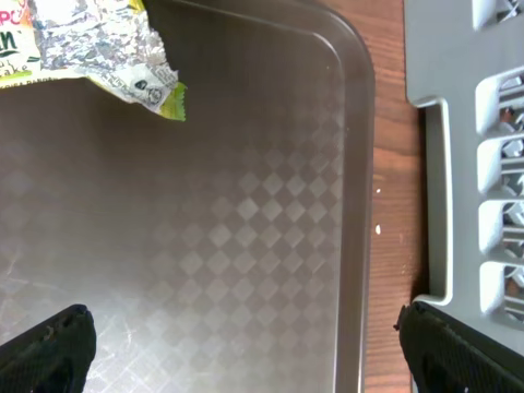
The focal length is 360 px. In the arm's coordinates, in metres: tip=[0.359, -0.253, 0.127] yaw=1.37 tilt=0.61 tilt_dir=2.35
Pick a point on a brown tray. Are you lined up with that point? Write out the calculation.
Brown tray: at (185, 225)
Where the gripper would land, going straight down: (164, 260)
Gap right in the image ≈ 0.012 m
Gap up in the image ≈ 0.021 m
Image right, in the arm's axes = (cos(yaw), sin(yaw)) = (cos(1.37), sin(1.37)) = (0.199, 0.980)
Image up, in the arm's axes = (-sin(yaw), cos(yaw)) = (-0.980, 0.199)
Move = gap right × image right + gap up × image up = 0.012 × (0.199, 0.980) + 0.021 × (-0.980, 0.199) = (-0.018, 0.016) m
Target = tip + move = (0.359, -0.253) + (-0.018, 0.016) = (0.341, -0.237) m
Distance to move = √((-0.018)² + 0.016²) = 0.024 m
Lined up (within 0.02 m)? 0.024 ≥ 0.02, so no
